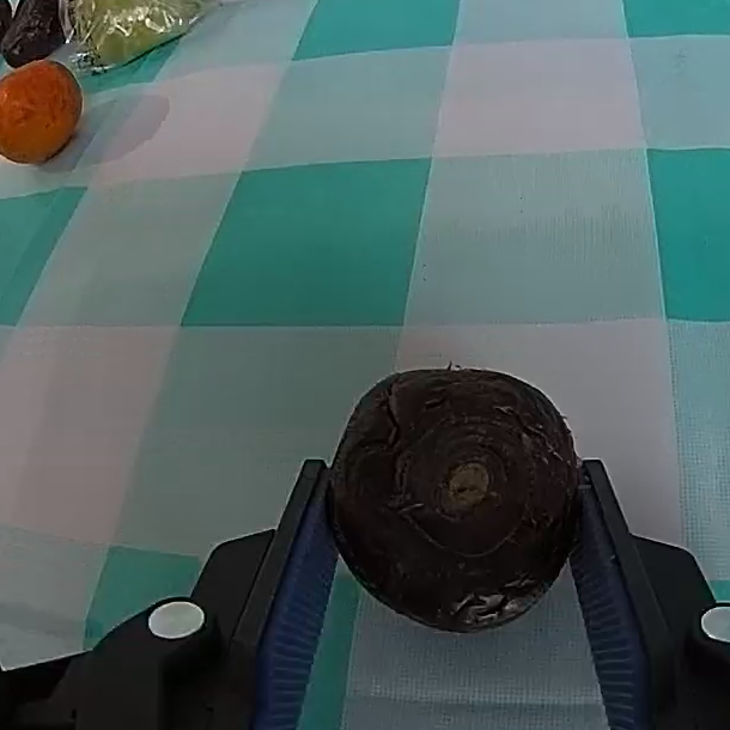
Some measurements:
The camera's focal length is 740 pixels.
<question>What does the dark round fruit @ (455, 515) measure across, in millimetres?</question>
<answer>38 mm</answer>
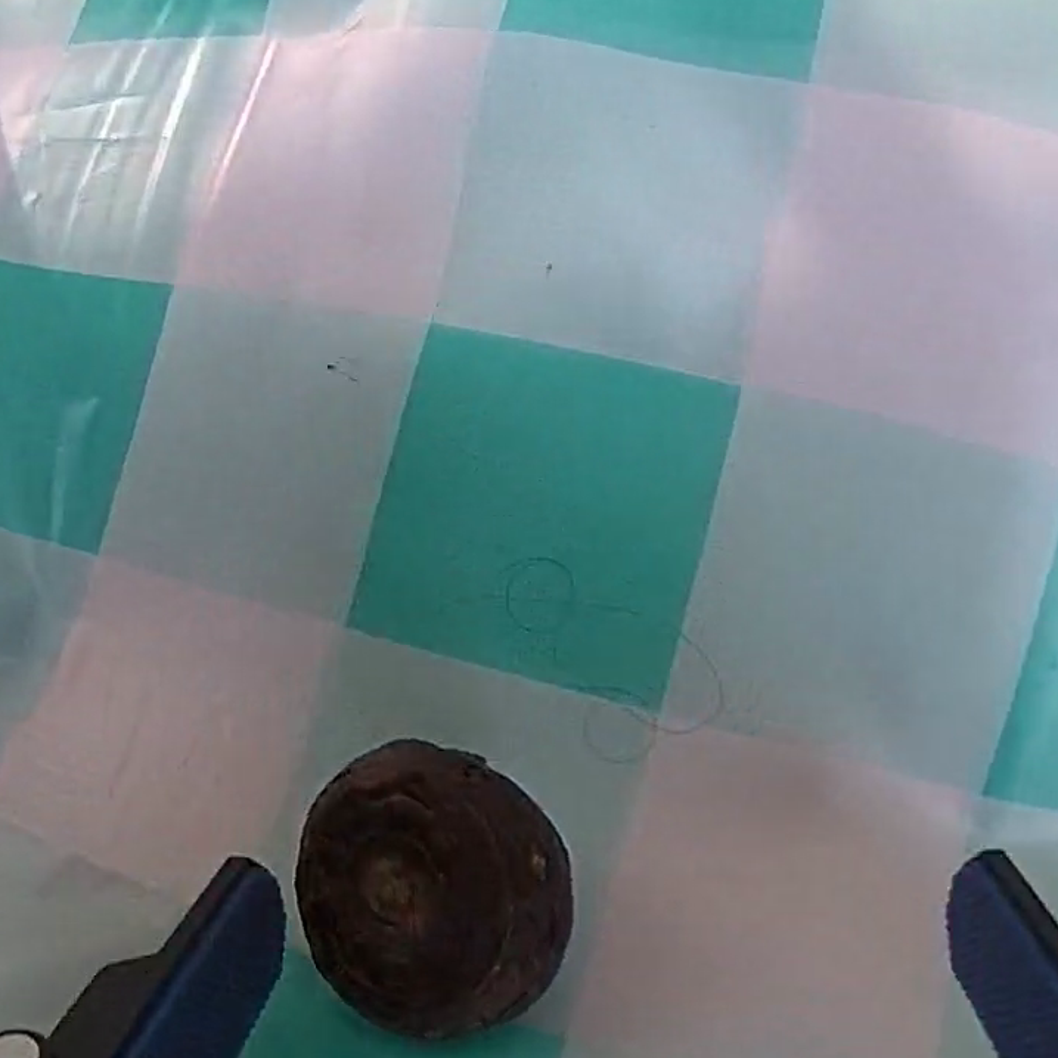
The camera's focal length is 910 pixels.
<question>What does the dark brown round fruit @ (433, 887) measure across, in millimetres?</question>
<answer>41 mm</answer>
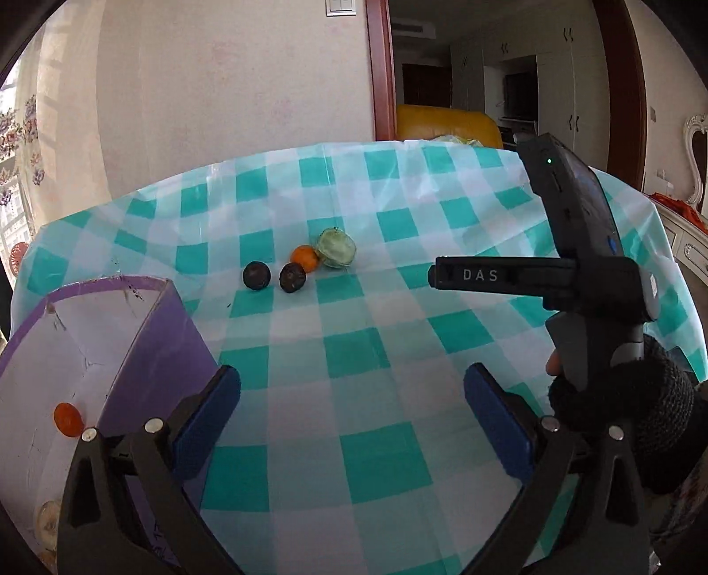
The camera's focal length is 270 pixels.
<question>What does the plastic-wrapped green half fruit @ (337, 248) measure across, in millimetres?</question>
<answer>56 mm</answer>
